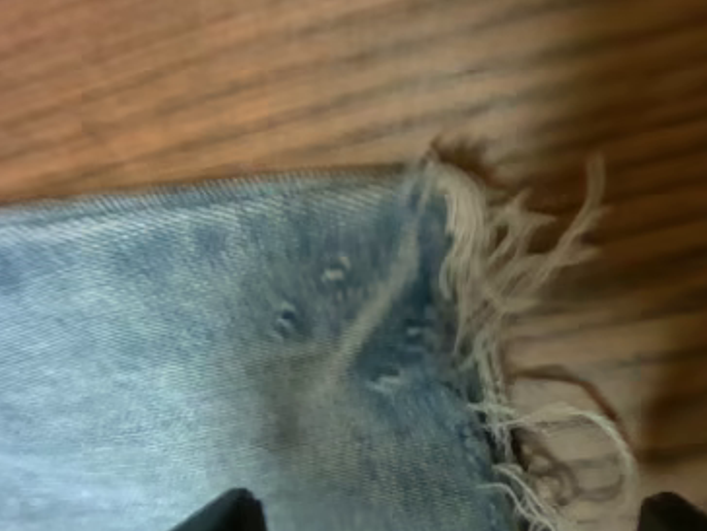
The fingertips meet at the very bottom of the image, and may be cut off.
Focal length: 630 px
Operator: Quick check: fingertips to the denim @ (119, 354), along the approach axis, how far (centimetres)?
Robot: Around 2.8 cm forward.
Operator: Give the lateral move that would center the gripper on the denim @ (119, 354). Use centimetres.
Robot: 6.1 cm left.
